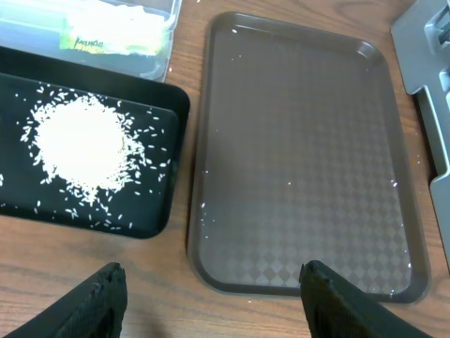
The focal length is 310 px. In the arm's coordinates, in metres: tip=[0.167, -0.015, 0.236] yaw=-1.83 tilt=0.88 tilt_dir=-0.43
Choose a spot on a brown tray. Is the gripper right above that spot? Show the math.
Brown tray: pixel (304, 197)
Going straight down, the gripper lands at: (161, 292)
Offset right in the picture: about 0.172 m
Offset up in the picture: about 0.115 m
Picture right, in the arm's axes = (cos(yaw), sin(yaw)) = (cos(-1.83), sin(-1.83)) = (-0.256, -0.967)
Picture up, in the arm's axes = (-sin(yaw), cos(yaw)) = (0.967, -0.256)
Move = offset right * picture right + offset up * picture up = 0.172 * (-0.256, -0.967) + 0.115 * (0.967, -0.256) = (0.067, -0.196) m
Goal = tip + move = (0.167, -0.015) + (0.067, -0.196) = (0.234, -0.211) m
Length of the move = sqrt(0.067^2 + (-0.196)^2) = 0.207 m
Lined up (within 0.02 m)? 0.207 >= 0.02, so no
